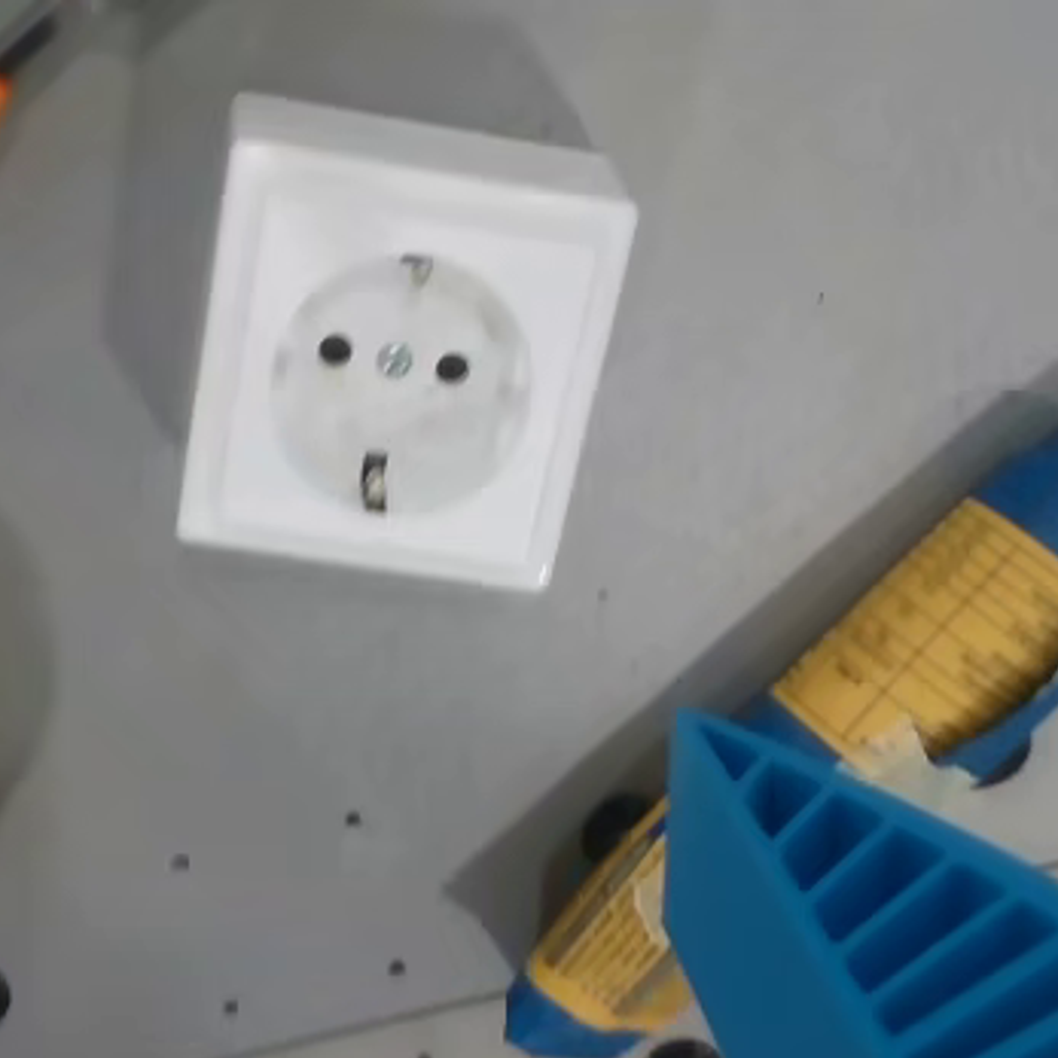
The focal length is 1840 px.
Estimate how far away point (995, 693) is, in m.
0.32
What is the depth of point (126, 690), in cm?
35.6
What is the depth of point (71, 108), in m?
0.31
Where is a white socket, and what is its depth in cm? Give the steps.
Location: (419, 275)
Edges: (376, 565), (441, 128)
Span in the image = sqrt((441 - 376)^2 + (565 - 128)^2) = 442 px
True span ≈ 7.1 cm
Distance from the camera = focal length * true span / span in the image = 1840 * 7.1 / 442 = 29.6 cm
